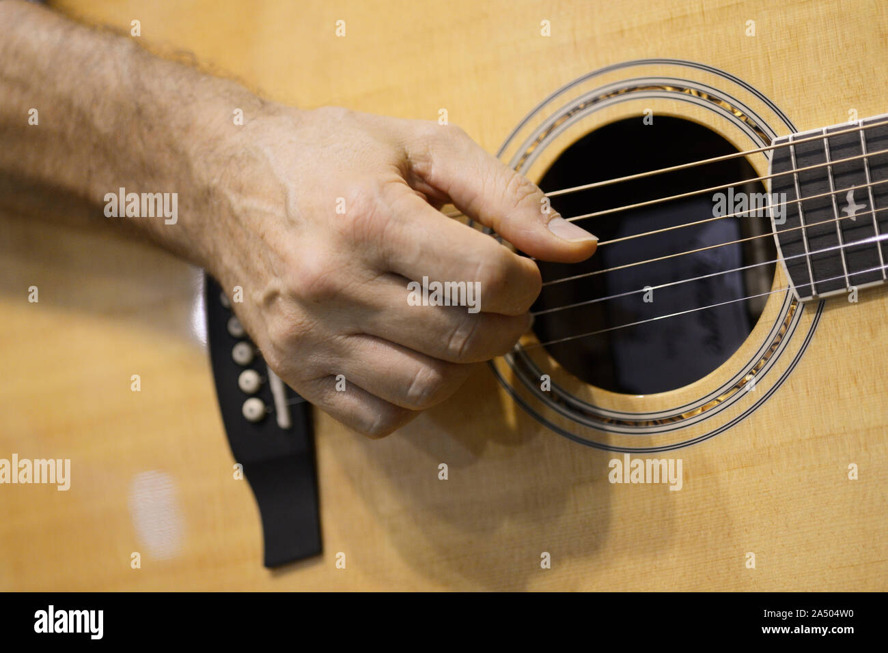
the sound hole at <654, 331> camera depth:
29.3 centimeters
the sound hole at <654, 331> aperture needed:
10.0 centimeters
